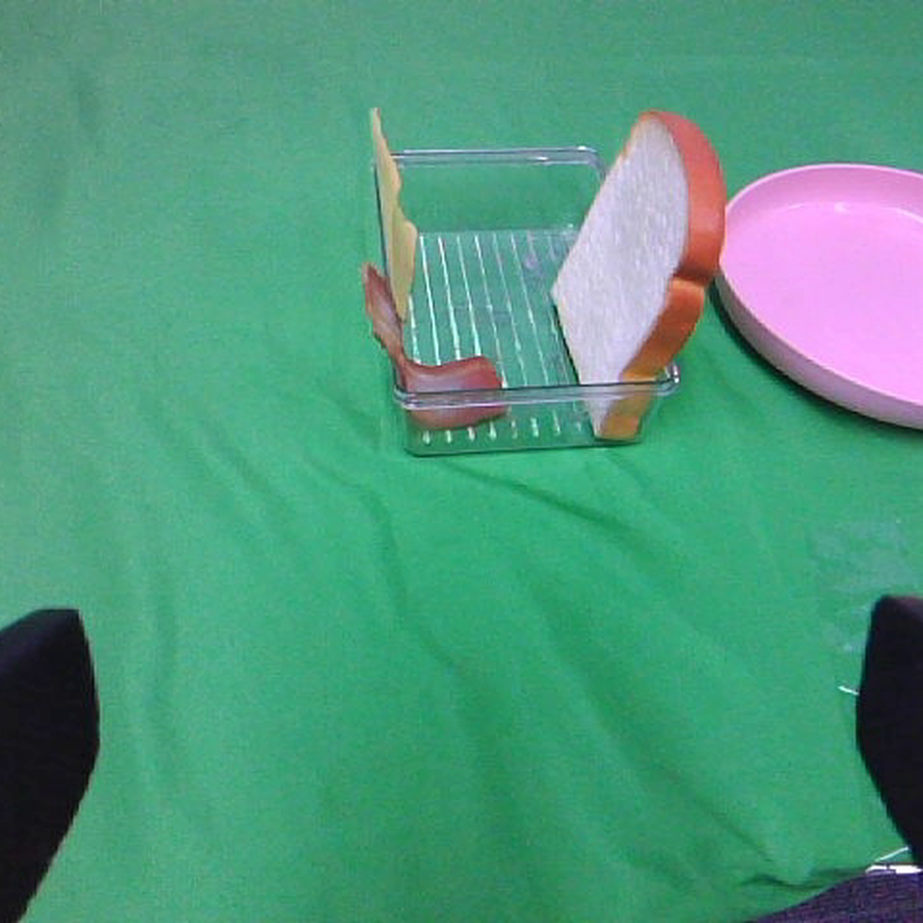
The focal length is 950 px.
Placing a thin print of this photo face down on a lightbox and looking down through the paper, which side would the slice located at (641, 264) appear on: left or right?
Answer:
left
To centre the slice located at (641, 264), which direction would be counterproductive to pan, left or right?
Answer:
left
